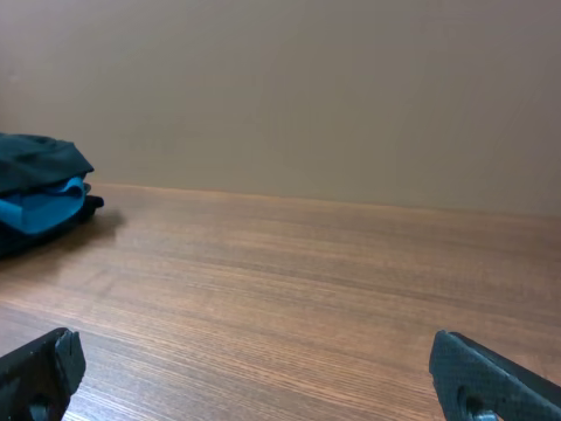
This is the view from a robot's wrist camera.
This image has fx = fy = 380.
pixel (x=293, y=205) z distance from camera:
25.0 inches
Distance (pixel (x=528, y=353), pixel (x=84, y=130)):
32.1 inches
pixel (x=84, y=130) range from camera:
30.4 inches
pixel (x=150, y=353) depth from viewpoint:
13.8 inches
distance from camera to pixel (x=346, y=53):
21.3 inches
